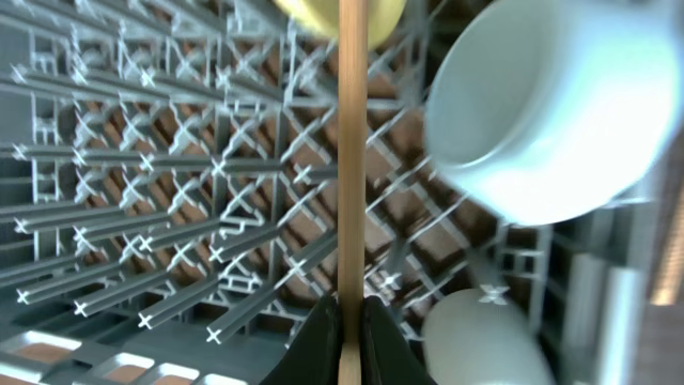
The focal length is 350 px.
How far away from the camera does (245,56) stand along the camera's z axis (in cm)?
28.2

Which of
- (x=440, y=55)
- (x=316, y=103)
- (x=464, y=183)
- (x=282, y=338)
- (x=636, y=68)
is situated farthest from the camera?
(x=282, y=338)

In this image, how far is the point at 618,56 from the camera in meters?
0.126

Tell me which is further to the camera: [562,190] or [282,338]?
[282,338]

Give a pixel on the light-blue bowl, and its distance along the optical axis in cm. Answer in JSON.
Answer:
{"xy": [545, 107], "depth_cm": 13.1}

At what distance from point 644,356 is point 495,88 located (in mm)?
229

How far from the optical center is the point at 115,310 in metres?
0.335

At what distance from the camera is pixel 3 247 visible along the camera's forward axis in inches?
12.95

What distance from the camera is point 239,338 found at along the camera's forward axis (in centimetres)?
30.0

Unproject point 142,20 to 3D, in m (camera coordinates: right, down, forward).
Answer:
(-0.168, -0.144, 0.286)

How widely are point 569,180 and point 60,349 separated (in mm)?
380

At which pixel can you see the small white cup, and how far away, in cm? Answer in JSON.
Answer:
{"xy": [482, 342], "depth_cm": 19.9}

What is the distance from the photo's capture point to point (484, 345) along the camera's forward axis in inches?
7.75

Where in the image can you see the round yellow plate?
[316,13]

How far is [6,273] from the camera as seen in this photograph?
0.287 m

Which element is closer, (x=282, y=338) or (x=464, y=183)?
(x=464, y=183)

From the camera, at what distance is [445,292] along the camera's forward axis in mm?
261

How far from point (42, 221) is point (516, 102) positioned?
326 mm

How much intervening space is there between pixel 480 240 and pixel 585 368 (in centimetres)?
10.0

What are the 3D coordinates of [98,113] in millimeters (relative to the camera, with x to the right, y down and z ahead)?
(-230, -74, 321)
